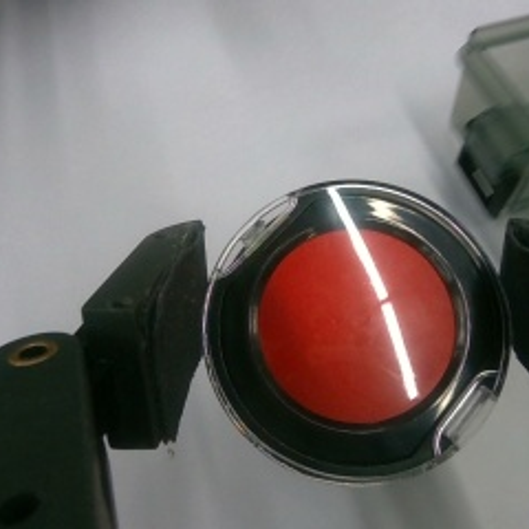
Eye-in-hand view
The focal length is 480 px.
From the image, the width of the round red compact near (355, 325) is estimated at 5 cm.
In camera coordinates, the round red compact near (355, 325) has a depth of 8 cm.
